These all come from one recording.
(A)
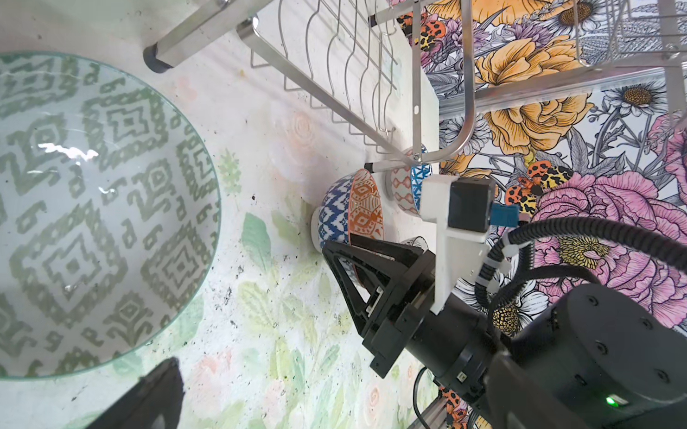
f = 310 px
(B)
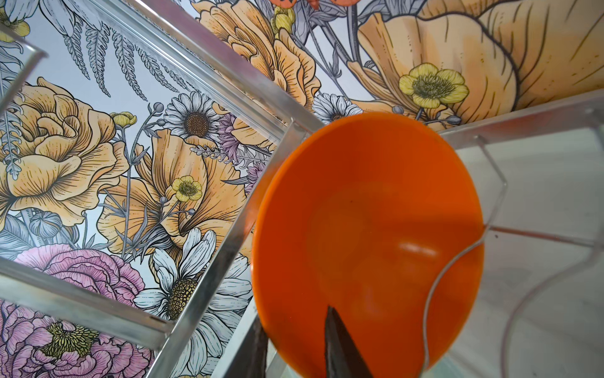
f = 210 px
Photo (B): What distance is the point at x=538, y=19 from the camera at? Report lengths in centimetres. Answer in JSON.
{"result_cm": 13.9}
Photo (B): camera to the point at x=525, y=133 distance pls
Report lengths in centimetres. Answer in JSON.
{"result_cm": 16.1}
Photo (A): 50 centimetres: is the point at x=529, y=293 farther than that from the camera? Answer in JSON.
{"result": true}
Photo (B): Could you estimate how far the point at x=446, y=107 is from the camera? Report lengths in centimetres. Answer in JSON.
{"result_cm": 23.5}
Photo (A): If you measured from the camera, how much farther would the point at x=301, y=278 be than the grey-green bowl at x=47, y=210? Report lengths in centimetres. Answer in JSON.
{"result_cm": 17.9}
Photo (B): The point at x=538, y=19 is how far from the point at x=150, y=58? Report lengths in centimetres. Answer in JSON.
{"result_cm": 60.6}
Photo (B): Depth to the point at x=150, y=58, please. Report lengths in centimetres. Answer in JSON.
{"result_cm": 46.5}
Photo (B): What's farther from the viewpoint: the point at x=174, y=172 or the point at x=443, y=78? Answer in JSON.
{"result": "point at x=174, y=172"}
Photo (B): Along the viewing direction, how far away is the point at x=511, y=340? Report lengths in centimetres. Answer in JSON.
{"result_cm": 11.4}
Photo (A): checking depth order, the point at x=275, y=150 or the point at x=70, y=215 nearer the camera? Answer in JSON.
{"result": "point at x=70, y=215"}
